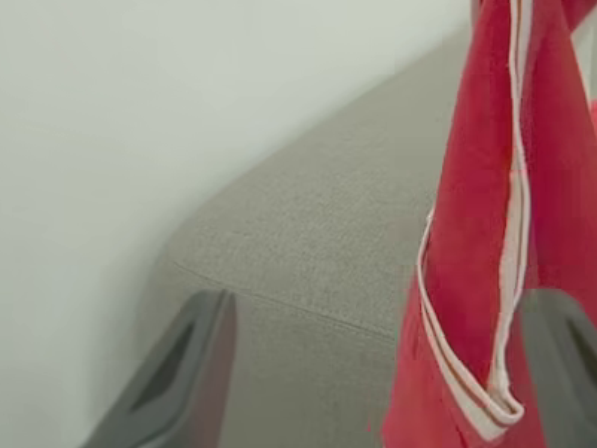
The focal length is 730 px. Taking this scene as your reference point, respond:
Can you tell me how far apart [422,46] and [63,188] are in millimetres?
597

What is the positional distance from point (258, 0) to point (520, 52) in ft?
1.821

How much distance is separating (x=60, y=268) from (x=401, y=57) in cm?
55.9

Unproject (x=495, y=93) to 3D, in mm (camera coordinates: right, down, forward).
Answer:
(58, -39, 209)

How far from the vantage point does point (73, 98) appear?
0.586 meters

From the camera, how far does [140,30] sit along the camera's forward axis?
617 mm

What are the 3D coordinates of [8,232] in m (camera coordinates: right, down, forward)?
(-0.215, 0.007, 0.574)

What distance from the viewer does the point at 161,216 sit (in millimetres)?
698

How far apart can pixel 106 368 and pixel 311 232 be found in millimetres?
255

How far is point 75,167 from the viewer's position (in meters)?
0.607

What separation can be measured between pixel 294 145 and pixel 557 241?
0.535 metres

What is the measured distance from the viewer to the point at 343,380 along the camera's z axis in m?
0.513

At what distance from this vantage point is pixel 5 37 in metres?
0.528

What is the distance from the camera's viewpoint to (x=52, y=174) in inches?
23.26

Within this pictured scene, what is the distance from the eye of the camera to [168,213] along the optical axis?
70.3 centimetres

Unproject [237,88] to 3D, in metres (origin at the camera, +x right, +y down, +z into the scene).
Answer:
(-0.058, -0.134, 0.732)

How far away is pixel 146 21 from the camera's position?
61.9cm
